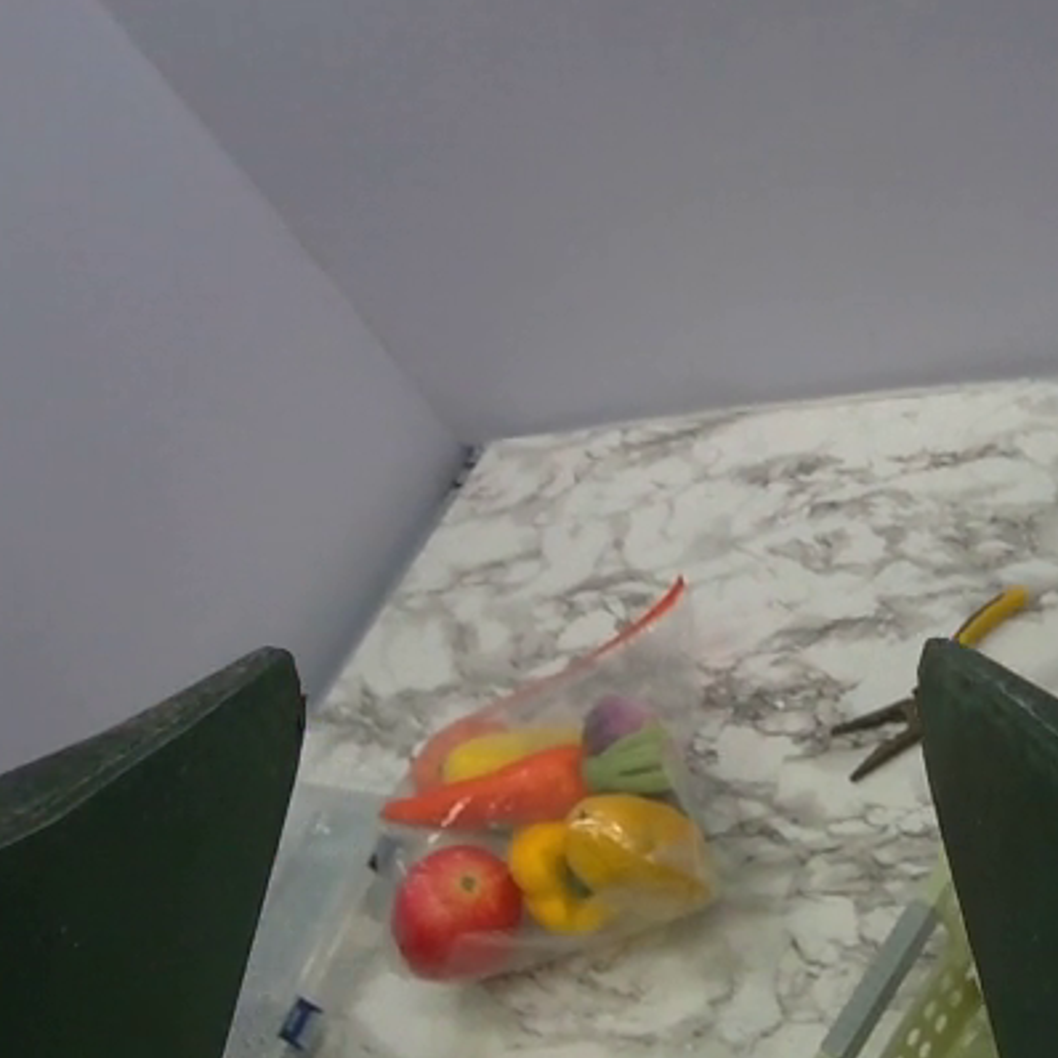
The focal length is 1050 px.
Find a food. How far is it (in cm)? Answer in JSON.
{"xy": [461, 899], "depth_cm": 60.5}
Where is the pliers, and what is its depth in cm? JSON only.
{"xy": [1008, 599], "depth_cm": 66.2}
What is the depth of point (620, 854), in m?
0.552
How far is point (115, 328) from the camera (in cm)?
87.7
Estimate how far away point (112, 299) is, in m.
0.876
